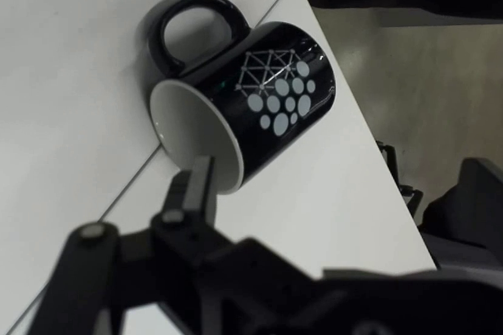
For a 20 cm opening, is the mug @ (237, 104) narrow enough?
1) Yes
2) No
1
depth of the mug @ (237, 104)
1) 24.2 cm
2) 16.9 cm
1
